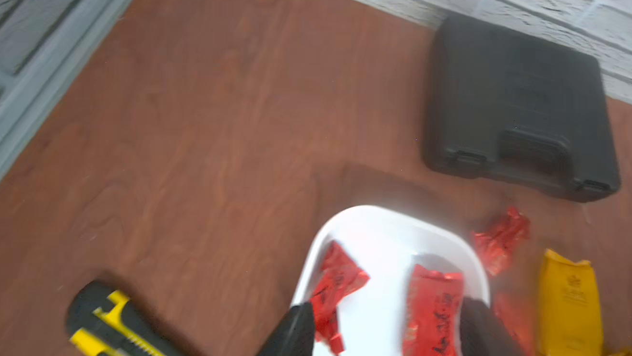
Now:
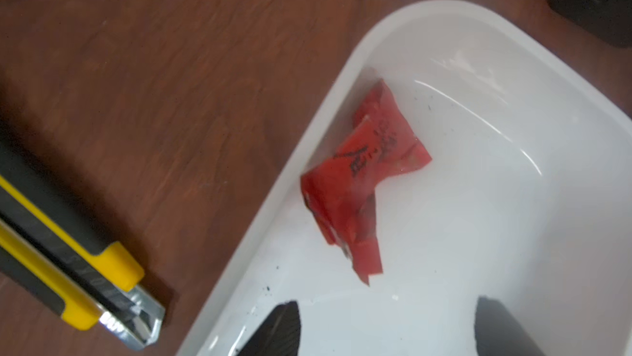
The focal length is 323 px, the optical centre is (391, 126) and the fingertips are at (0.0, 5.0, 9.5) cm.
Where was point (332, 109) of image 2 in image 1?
[307, 275]
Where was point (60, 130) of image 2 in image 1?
[174, 318]
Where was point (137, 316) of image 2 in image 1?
out of view
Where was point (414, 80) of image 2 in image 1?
[352, 237]
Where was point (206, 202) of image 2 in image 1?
[252, 338]
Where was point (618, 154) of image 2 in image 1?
[458, 254]
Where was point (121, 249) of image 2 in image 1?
out of view
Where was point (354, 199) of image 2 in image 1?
[325, 315]
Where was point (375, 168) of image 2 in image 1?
[334, 294]
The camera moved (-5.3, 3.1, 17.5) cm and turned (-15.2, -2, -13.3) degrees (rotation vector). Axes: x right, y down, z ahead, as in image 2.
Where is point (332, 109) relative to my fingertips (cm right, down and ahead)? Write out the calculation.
In image 1: (307, 275)
Lens distortion: small, but non-square pixels can throw off triangulation
Depth by eye ≈ 12.1 cm
Right of the camera = (x - centre x) × depth / focal length = (332 - 391) × 12.1 / 323 = -2.2 cm
Down from the camera = (y - centre y) × depth / focal length = (109 - 126) × 12.1 / 323 = -0.6 cm
Offset = (right, down, depth) - fingertips = (-2.2, -0.6, 12.1) - (0.0, 5.0, 9.5) = (-2.2, -5.6, 2.6) cm
Between the fingers? no
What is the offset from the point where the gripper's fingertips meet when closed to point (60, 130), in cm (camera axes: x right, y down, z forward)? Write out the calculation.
In image 1: (174, 318)
Lens distortion: small
With the camera's turn undone = (174, 318) rotated by (15.2, 2, 13.3) degrees = (184, 168)
Disparity in x = 184 - 60 = 124 px
Pixels from centre = 184 - 391 = -207 px
Depth = (focal length × move right - pixels from centre × move ahead) / disparity = (323 × (-5.3) - (-207) × 17.5) / 124 = (-1711.9 - (-3622.5)) / 124 = 1910.6 / 124 = 15.4 cm
Right of the camera = (x - centre x) × depth / focal length = (60 - 391) × 15.4 / 323 = -15.8 cm
Down from the camera = (y - centre y) × depth / focal length = (130 - 126) × 15.4 / 323 = 0.2 cm
Offset = (right, down, depth) - fingertips = (-15.8, 0.2, 15.4) - (0.0, 5.0, 9.5) = (-15.8, -4.8, 5.9) cm
Between the fingers? no
